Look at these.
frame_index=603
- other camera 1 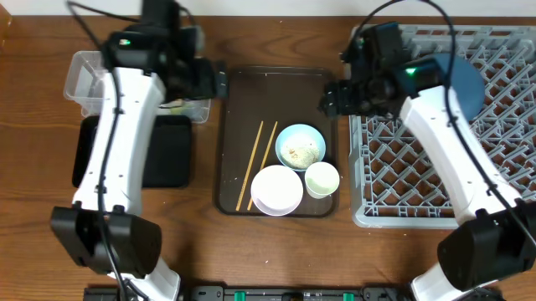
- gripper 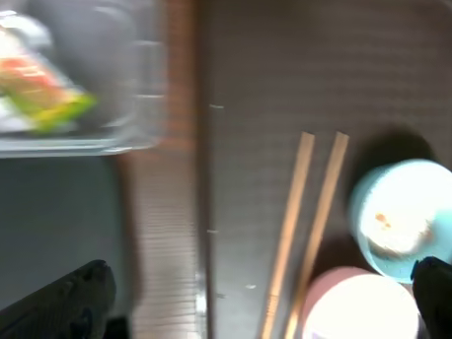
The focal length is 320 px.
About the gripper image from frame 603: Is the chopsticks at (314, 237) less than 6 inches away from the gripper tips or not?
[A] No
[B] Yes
[A] No
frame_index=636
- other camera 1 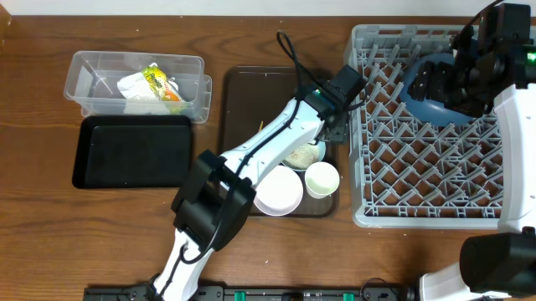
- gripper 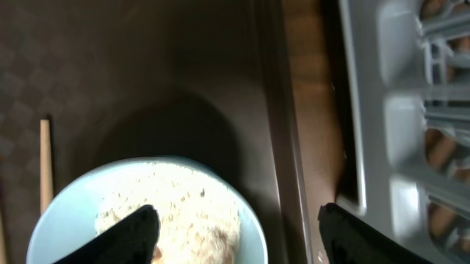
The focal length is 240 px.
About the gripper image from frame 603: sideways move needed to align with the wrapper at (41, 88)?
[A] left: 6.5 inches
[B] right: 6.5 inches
[A] left: 6.5 inches
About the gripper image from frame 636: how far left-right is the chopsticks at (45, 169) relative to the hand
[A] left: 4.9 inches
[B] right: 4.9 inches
[A] left: 4.9 inches
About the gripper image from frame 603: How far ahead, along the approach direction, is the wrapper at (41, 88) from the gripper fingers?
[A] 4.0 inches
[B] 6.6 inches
[B] 6.6 inches
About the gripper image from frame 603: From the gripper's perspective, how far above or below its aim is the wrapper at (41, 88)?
up: 0.7 inches
